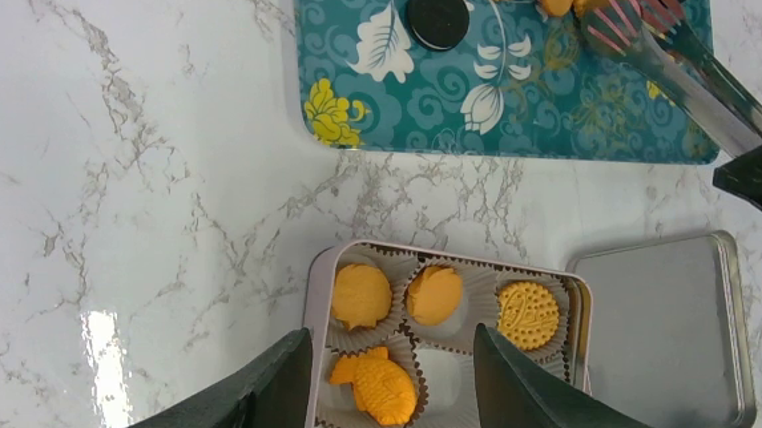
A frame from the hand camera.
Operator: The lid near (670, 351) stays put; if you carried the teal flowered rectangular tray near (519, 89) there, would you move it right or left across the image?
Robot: right
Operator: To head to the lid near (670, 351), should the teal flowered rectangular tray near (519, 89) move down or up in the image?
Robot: down
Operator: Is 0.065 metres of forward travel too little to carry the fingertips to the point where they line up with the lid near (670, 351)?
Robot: Yes
